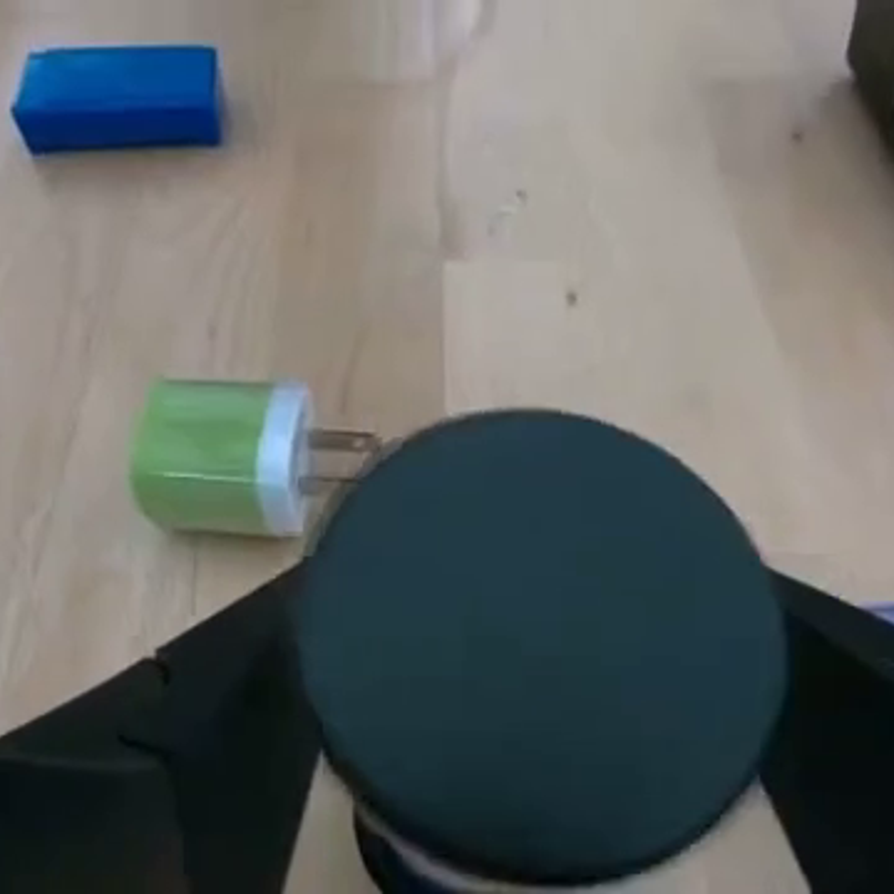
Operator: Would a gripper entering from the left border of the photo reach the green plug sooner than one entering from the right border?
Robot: yes
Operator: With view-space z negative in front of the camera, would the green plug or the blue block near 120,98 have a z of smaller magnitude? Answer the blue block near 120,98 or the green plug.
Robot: the green plug
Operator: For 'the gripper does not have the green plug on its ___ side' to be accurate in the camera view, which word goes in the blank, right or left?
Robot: right
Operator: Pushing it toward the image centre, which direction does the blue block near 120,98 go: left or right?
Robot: right
